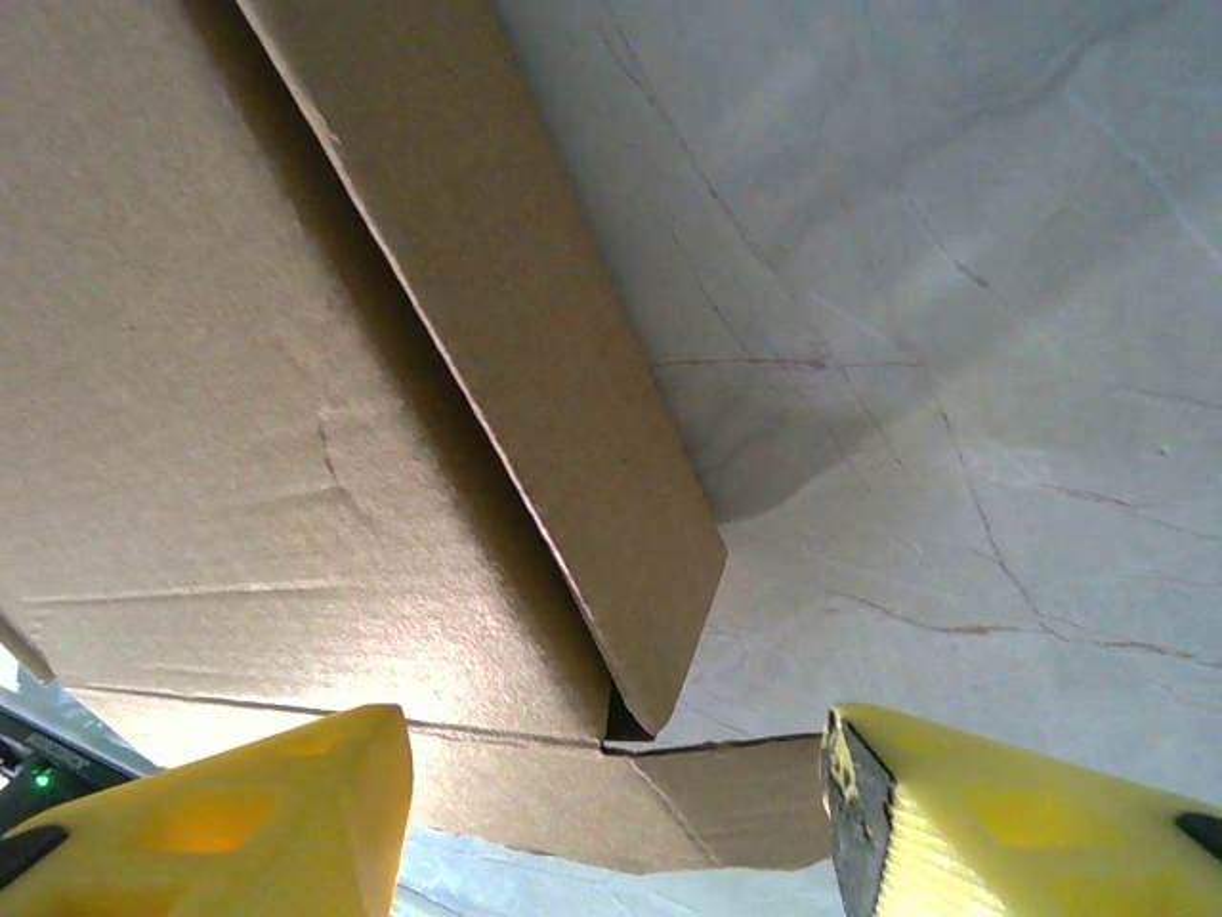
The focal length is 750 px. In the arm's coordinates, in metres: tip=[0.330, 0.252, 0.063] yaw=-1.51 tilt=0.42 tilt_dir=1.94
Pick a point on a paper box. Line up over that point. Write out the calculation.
Paper box: pixel (230, 383)
Going straight down, the gripper lands at: (662, 644)
Error right in the image: about -0.054 m
Error up in the image: about 0.038 m
Image right, in the arm's axes = (cos(yaw), sin(yaw)) = (cos(-1.51), sin(-1.51)) = (0.061, -0.998)
Image up, in the arm's axes = (-sin(yaw), cos(yaw)) = (0.998, 0.061)
Move = error right * image right + error up * image up = -0.054 * (0.061, -0.998) + 0.038 * (0.998, 0.061) = (0.035, 0.056) m
Goal = tip + move = (0.330, 0.252) + (0.035, 0.056) = (0.365, 0.308) m
Length of the move = sqrt(0.035^2 + 0.056^2) = 0.066 m
Already lined up (within 0.02 m)? 0.066 >= 0.02, so no
